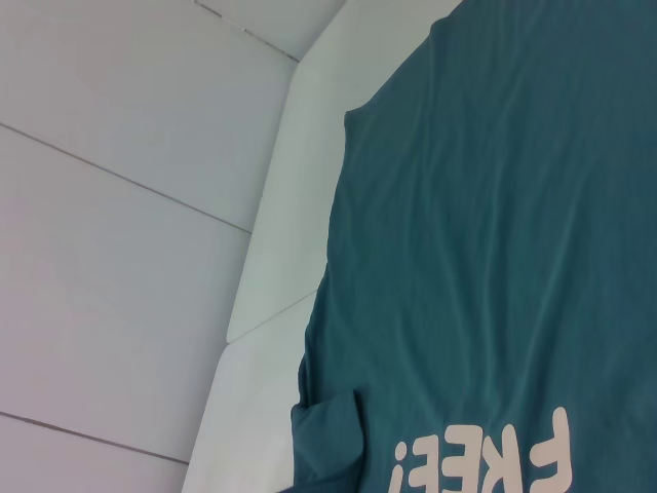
| depth at the shirt located at (493, 257) (mm) | 451 |
| sensor-to-spot at (234, 412) distance (mm) | 821 |
| depth reading for the spot at (494, 207) (mm) | 472 |
| nearest to cam (the spot at (563, 48)|the spot at (523, 317)) | spot at (523, 317) |
